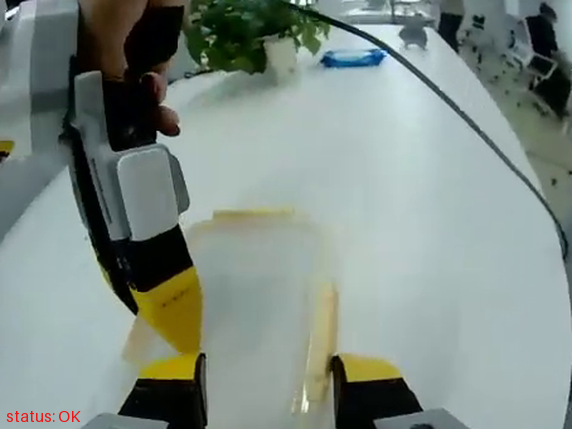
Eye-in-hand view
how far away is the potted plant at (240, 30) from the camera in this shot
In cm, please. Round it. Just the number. 49
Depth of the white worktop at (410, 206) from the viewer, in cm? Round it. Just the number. 26
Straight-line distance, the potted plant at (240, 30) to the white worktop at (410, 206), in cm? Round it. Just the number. 52
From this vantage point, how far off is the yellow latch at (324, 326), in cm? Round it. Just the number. 19
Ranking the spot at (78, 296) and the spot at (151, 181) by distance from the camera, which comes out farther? spot at (78, 296)
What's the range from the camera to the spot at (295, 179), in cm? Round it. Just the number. 32
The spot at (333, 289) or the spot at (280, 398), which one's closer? spot at (280, 398)
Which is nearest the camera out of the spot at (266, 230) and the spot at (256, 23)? spot at (266, 230)
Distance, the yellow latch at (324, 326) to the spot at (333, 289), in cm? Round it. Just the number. 3
